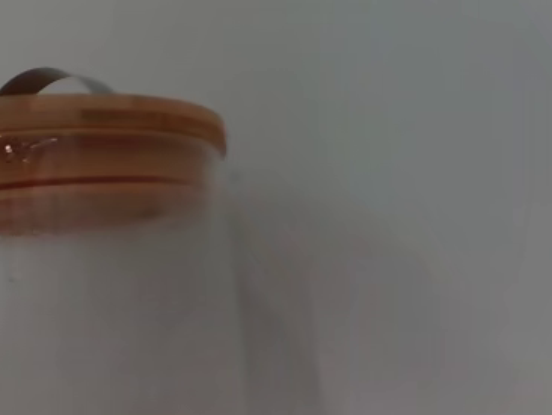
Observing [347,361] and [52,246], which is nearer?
[52,246]

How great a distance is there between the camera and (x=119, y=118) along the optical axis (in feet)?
1.111

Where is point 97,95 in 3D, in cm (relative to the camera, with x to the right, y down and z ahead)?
(-6.5, -4.1, 33.5)

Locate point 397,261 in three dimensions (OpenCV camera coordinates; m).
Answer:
(0.058, 0.026, 0.438)

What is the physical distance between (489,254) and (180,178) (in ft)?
0.507

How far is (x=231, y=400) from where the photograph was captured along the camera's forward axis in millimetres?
369

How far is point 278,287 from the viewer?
45.8 cm

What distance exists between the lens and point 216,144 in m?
0.386

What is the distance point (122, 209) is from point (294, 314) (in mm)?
139

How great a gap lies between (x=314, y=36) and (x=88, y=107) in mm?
161

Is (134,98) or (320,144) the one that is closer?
(134,98)

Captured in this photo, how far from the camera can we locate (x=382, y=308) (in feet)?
1.441

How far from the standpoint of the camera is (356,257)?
44.5 cm

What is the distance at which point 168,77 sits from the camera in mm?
480

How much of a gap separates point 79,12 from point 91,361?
0.234 meters

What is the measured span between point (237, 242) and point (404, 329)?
96 millimetres

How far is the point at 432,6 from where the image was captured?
1.449 ft

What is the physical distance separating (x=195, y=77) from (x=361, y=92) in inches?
3.51

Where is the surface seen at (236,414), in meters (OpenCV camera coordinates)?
(-0.016, 0.082, 0.370)

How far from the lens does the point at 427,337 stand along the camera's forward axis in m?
0.431
